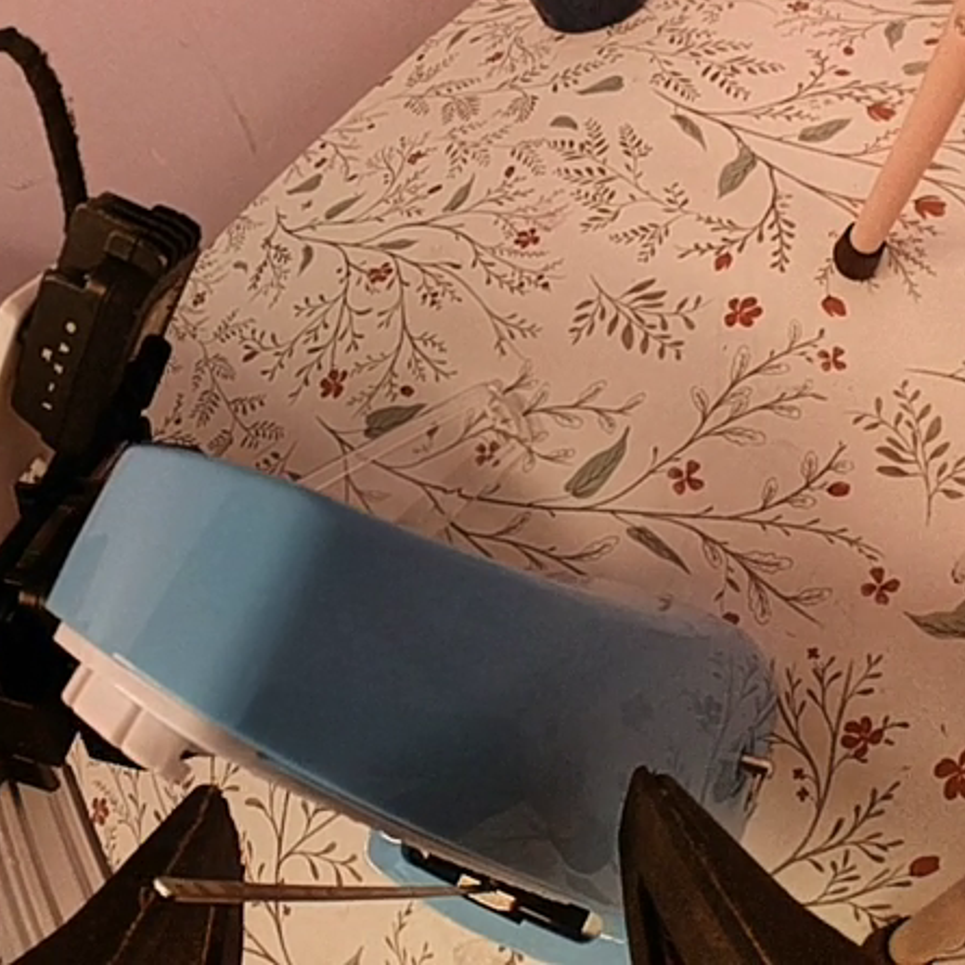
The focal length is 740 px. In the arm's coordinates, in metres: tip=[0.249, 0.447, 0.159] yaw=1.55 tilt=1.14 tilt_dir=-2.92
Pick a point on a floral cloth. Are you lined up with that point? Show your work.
Floral cloth: at (588, 222)
Going straight down, the gripper lands at: (431, 818)
Gap right in the picture: about 0.022 m
Gap up in the picture: about 0.288 m
Picture right, in the arm's axes = (cos(yaw), sin(yaw)) = (cos(1.55), sin(1.55)) = (0.021, 1.000)
Picture up, in the arm's axes = (-sin(yaw), cos(yaw)) = (-1.000, 0.021)
Move = gap right * picture right + gap up * picture up = 0.022 * (0.021, 1.000) + 0.288 * (-1.000, 0.021) = (-0.288, 0.028) m
Target = tip + move = (0.249, 0.447) + (-0.288, 0.028) = (-0.039, 0.475) m
Length of the move = sqrt((-0.288)^2 + 0.028^2) = 0.289 m
Lined up (within 0.02 m)? 0.289 >= 0.02, so no
